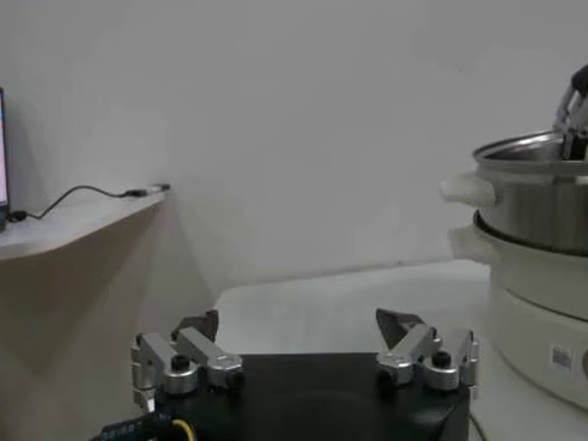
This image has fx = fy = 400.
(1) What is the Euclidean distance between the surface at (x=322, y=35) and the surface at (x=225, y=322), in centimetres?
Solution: 50.4
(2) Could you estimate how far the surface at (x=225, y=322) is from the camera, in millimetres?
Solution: 628
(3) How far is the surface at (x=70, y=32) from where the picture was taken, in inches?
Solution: 28.0
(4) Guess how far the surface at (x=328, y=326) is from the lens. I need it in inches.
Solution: 22.1
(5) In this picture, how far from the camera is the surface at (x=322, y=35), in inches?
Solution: 26.5
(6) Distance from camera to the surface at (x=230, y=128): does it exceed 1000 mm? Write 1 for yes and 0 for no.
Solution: 0
